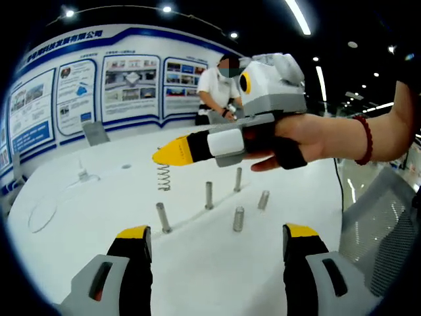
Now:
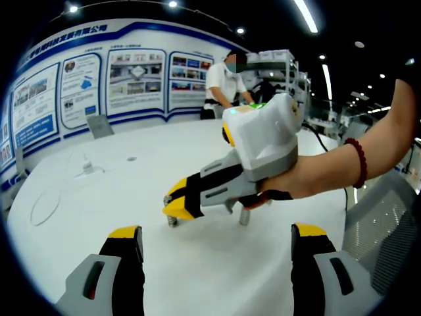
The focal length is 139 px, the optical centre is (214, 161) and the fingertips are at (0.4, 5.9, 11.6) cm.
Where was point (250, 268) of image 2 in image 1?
[249, 271]
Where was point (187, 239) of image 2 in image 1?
[182, 244]
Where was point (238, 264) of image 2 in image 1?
[234, 268]
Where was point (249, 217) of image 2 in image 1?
[243, 223]
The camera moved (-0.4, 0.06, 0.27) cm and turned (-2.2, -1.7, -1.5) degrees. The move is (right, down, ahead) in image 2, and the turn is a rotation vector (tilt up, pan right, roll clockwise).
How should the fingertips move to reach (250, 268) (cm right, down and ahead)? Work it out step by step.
Same point in image 1: (249, 271)
Lens distortion: too large to triangulate
Estimated depth ≈ 14.0 cm
Right of the camera ≈ 4.9 cm
Down from the camera ≈ 14.2 cm
From the fingertips = (right, down, depth) − fingertips = (4.9, 14.2, 14.0) − (0.4, 5.9, 11.6) = (4.5, 8.3, 2.4) cm
If I closed now, would that point be between the fingertips? no
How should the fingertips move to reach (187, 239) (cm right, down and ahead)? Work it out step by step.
Same point in image 1: (182, 244)
Lens distortion: too large to triangulate
Estimated depth ≈ 18.5 cm
Right of the camera ≈ -4.1 cm
Down from the camera ≈ 11.8 cm
From the fingertips = (right, down, depth) − fingertips = (-4.1, 11.8, 18.5) − (0.4, 5.9, 11.6) = (-4.5, 5.9, 6.9) cm
If I closed now, would that point be between the fingertips? no
